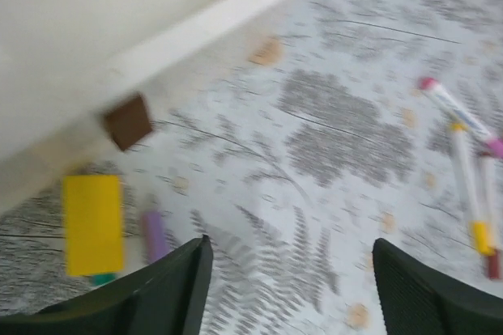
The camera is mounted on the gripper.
Assuming the brown end cap located at 125,120 stays put, should the yellow block located at 91,192 be carried down or up in the picture to reach it?
A: down
B: up
Answer: B
Does the yellow block located at 91,192 need to be pushed right or left to be horizontally centred in the photo?
A: right
B: left
Answer: A
which direction does the brown end cap located at 125,120 have to move sideways to be centered in the pic?
A: right
B: left
Answer: A
